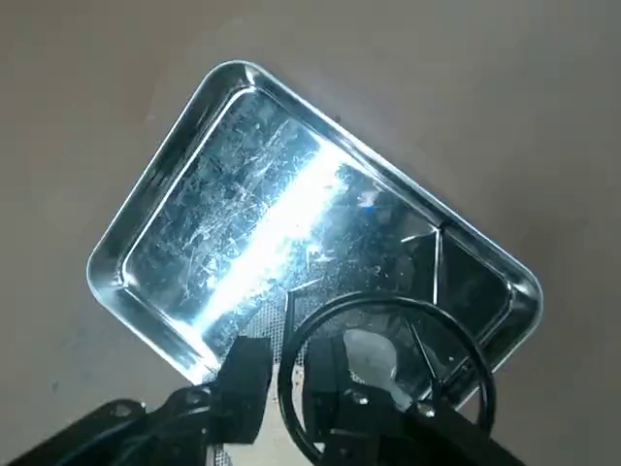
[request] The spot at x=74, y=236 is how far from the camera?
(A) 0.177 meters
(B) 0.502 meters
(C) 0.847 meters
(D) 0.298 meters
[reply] D
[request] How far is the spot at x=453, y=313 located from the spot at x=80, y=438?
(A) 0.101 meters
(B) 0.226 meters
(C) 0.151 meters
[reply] B
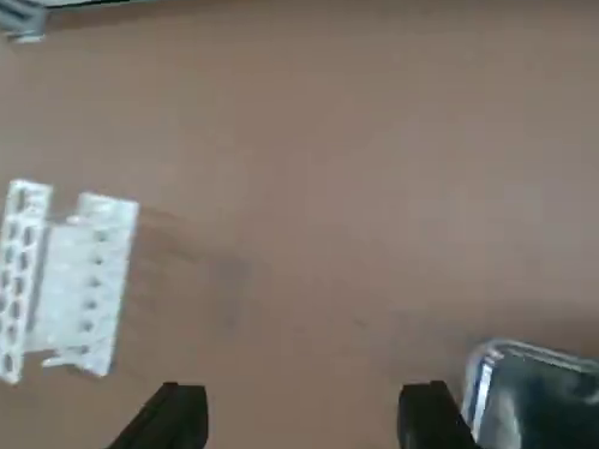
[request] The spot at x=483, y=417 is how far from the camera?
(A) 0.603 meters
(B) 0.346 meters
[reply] B
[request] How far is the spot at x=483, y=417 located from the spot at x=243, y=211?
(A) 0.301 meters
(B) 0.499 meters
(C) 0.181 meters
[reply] A
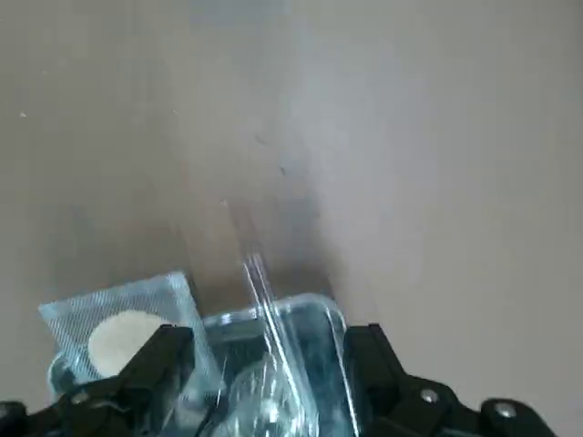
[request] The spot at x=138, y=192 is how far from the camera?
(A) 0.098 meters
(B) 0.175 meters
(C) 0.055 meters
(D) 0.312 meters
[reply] D
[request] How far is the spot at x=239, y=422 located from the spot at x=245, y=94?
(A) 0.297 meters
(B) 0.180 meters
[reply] A
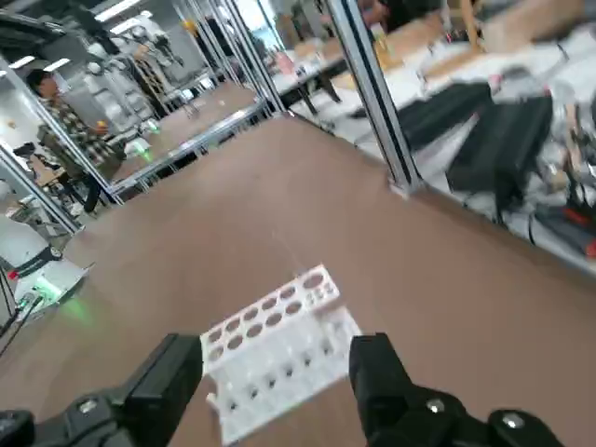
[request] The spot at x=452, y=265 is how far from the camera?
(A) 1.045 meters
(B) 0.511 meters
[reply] B
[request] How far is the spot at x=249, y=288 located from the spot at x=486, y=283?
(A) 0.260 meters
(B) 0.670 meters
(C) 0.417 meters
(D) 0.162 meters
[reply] C
